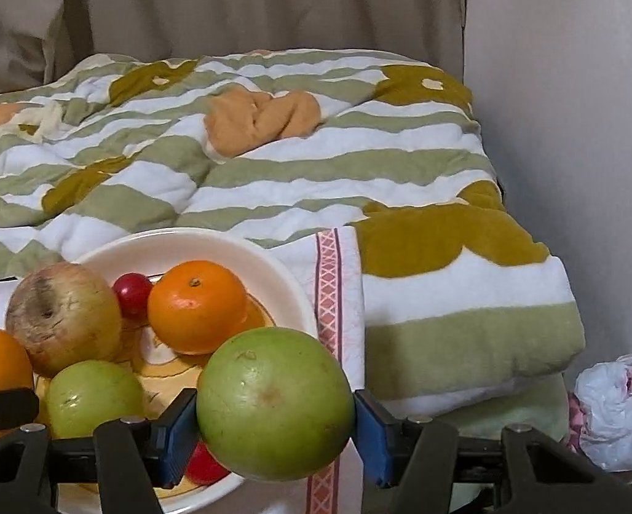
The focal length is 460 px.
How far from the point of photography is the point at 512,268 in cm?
42.3

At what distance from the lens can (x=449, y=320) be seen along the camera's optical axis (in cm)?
41.2

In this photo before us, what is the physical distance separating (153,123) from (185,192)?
0.856 feet

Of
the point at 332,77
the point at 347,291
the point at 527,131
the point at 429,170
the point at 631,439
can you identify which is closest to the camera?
the point at 347,291

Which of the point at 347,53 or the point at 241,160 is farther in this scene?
the point at 347,53

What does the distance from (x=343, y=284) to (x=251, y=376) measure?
19.9cm

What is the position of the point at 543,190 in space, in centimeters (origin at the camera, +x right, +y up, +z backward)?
(44.5, 13.6, -81.5)

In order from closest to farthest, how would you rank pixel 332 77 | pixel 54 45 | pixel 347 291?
pixel 347 291
pixel 332 77
pixel 54 45

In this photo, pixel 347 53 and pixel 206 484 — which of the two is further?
pixel 347 53

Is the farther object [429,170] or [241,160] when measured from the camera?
[241,160]

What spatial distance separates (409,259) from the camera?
458 mm

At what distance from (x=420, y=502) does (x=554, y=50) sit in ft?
2.771

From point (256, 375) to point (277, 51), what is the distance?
4.357 ft

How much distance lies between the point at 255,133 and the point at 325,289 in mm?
560

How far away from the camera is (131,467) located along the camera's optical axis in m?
0.073

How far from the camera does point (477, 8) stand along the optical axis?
96.6cm

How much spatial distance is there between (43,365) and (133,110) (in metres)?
0.870

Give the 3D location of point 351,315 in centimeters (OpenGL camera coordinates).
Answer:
(2.2, -3.7, -28.8)

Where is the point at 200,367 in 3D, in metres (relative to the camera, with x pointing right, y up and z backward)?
(-0.068, -0.065, -0.261)

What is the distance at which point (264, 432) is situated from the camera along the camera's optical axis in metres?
0.111

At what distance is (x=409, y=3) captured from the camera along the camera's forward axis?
117.4cm

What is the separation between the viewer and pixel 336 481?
20.4 centimetres

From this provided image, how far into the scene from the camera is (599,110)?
585 mm
